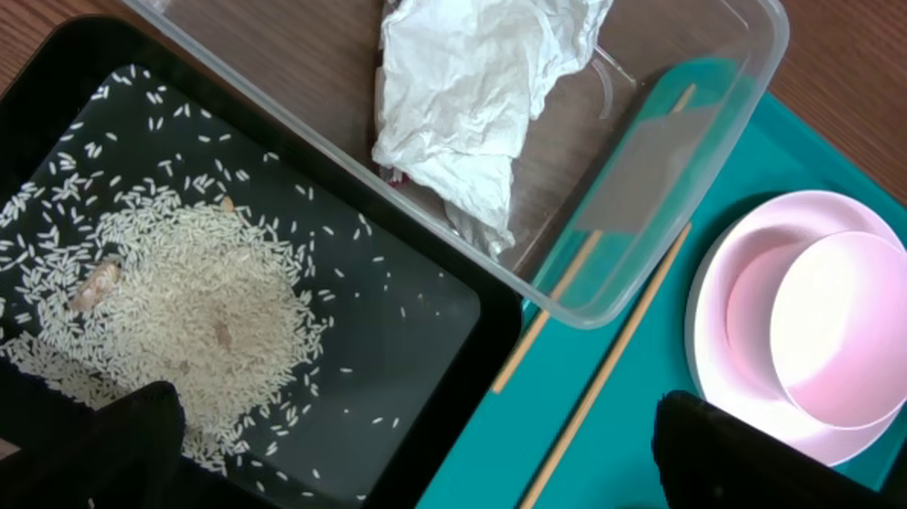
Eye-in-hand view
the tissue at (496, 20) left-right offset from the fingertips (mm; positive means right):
38
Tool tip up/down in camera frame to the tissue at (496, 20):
up
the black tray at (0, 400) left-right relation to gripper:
left
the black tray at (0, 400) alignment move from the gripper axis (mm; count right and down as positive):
-206, 105
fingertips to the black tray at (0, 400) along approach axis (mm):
108
